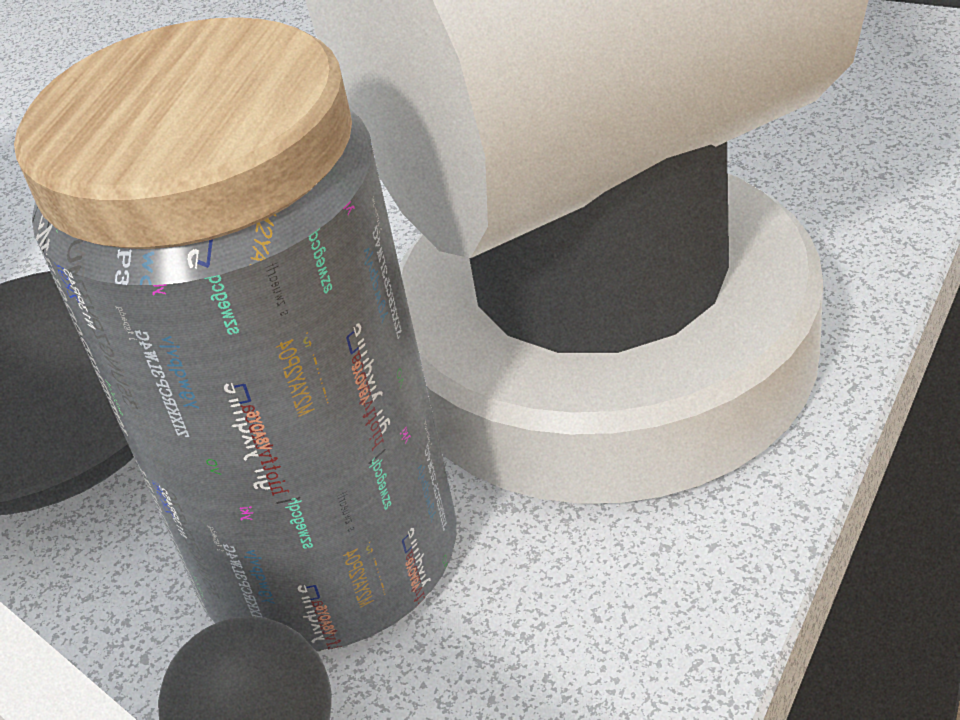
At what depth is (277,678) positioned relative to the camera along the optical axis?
29.3 centimetres

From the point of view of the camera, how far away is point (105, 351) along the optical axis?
0.276 meters

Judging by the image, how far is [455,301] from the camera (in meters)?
0.384

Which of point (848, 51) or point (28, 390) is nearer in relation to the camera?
point (848, 51)

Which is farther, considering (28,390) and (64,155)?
(28,390)

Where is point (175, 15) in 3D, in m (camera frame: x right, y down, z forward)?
(-0.145, -0.164, 0.629)

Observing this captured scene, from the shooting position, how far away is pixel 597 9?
0.279 metres

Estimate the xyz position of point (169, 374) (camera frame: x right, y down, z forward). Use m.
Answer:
(-0.064, 0.003, 0.271)

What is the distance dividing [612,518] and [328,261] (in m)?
0.131

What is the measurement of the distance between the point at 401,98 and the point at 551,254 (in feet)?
0.187

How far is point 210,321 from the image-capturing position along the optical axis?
261mm

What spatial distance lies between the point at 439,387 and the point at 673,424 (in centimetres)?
6.5

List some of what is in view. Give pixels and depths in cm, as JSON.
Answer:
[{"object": "jar", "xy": [247, 318], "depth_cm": 26.3}]

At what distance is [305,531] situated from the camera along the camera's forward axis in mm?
304

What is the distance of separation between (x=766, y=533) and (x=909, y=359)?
8.1 centimetres

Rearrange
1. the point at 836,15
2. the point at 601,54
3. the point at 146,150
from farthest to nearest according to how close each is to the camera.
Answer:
the point at 836,15, the point at 601,54, the point at 146,150

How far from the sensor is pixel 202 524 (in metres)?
0.306

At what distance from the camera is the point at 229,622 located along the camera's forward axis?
305 millimetres
